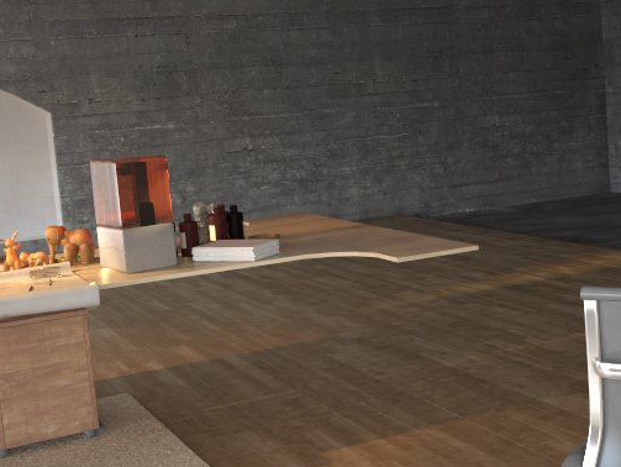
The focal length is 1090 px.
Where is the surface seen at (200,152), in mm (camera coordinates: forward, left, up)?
(11065, 1088, 812)

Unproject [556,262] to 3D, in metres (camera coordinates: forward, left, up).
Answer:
(8.09, -1.85, -0.22)

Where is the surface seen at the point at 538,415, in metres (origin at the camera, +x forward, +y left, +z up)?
(4.52, -0.96, -0.76)

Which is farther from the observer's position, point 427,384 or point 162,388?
point 162,388

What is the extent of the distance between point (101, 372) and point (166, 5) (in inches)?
222

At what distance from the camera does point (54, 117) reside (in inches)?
413

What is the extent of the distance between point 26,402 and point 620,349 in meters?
3.21

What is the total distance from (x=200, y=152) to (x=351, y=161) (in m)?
1.66

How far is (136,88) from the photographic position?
1076 cm

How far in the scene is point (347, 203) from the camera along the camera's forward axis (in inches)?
462

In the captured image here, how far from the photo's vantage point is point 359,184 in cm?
1177

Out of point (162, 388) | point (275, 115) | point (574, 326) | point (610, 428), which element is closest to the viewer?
point (610, 428)

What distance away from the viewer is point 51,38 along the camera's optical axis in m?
10.4

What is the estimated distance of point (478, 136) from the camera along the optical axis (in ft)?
40.3

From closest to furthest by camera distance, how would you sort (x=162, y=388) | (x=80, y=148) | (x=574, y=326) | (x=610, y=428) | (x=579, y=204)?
(x=610, y=428) → (x=162, y=388) → (x=574, y=326) → (x=80, y=148) → (x=579, y=204)

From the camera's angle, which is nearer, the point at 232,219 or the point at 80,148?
the point at 232,219

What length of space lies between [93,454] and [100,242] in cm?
87

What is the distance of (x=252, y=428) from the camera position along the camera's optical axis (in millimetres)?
4757

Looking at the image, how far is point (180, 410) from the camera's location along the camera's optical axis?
16.8ft

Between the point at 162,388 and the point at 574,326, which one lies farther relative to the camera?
the point at 574,326

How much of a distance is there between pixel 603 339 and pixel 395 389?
10.3 ft

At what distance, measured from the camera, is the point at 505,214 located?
11.8 m

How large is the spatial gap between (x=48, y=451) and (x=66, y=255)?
0.83 metres
